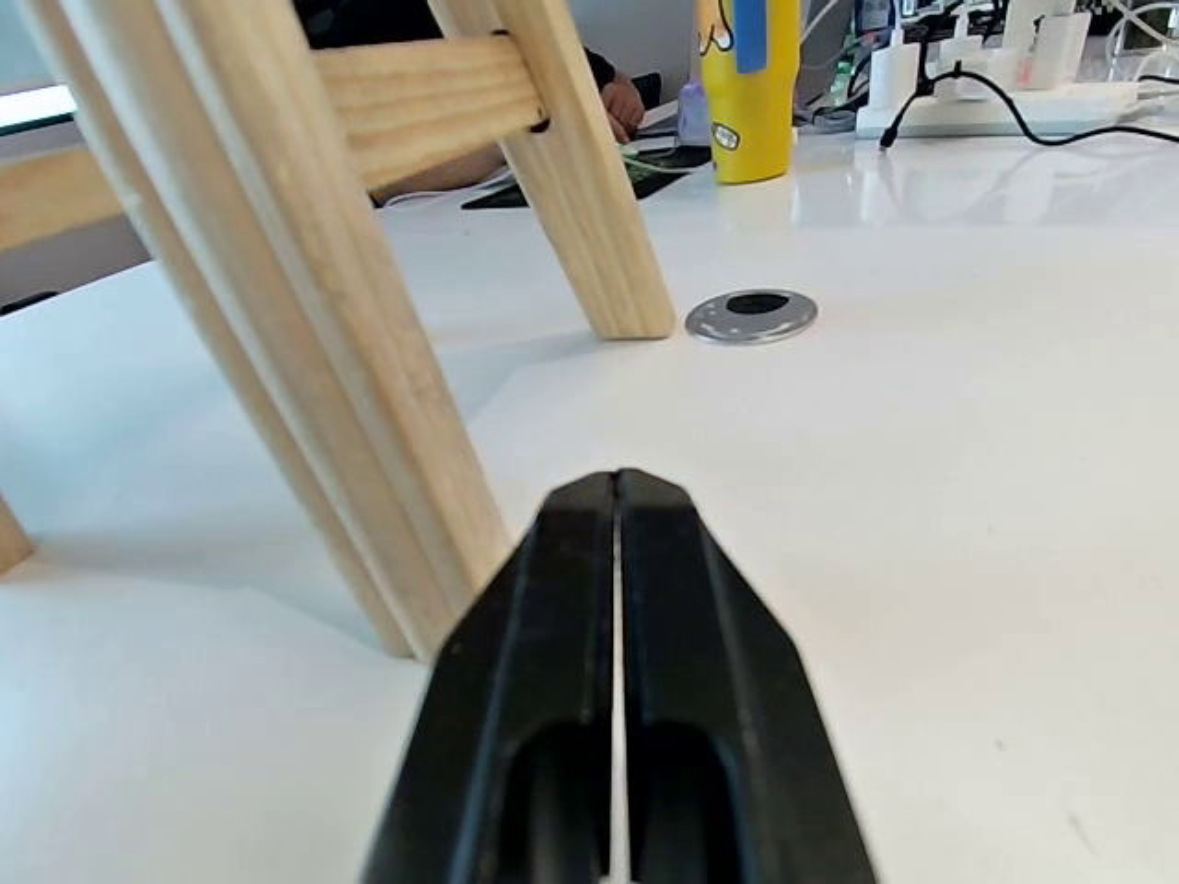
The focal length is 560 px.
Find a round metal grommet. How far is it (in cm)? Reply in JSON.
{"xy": [752, 317], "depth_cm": 25.6}
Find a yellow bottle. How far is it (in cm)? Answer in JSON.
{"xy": [745, 83], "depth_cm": 46.0}
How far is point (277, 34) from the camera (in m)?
0.084
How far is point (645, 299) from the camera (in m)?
0.249
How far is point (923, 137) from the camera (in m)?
0.532
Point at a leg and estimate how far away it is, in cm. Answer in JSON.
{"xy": [332, 367], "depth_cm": 10.0}
